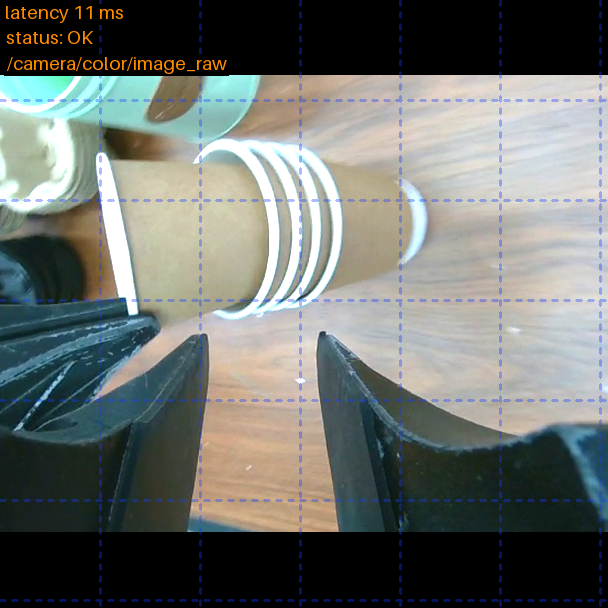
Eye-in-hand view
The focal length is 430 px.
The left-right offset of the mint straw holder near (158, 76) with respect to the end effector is 5.9cm to the left.
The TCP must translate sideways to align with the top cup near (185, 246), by 3.0cm to the left.
